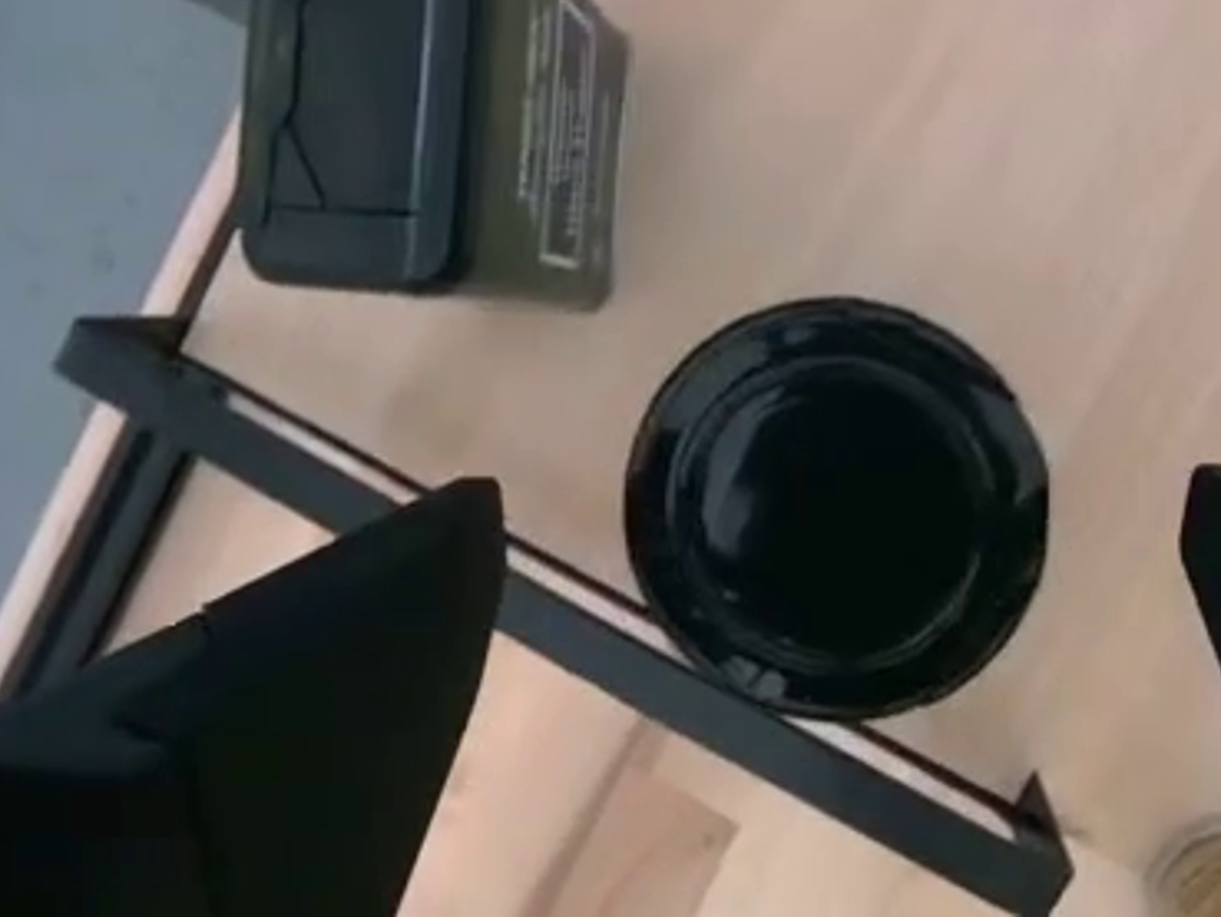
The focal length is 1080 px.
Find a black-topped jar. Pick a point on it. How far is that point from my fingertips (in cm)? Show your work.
Where the fingertips would meet: at (866, 518), depth: about 11.0 cm
Black-topped jar: at (835, 475), depth: about 10.9 cm
Forward = object depth - fingertip depth = 10.9 - 11.0 = -0.1 cm
Right of the fingertips: about -0.3 cm
Down from the fingertips: about -0.5 cm
Distance = sqrt(forward^2 + right^2 + down^2) = sqrt((-0.1)^2 + (-0.3)^2 + (-0.5)^2) = 0.6 cm
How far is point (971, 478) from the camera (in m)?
0.108
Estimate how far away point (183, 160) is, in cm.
114.3
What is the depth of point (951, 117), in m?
0.212
